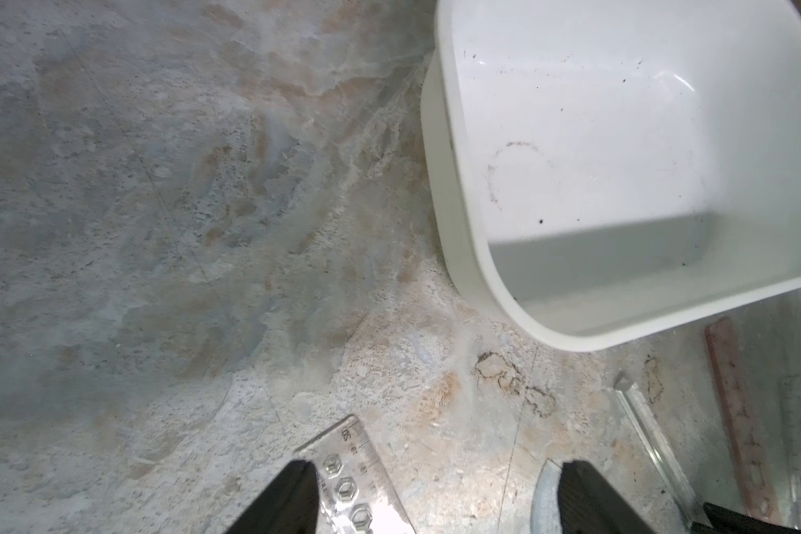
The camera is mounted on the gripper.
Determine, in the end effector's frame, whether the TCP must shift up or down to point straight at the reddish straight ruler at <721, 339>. down
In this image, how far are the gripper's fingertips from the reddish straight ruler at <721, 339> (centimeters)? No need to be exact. 27
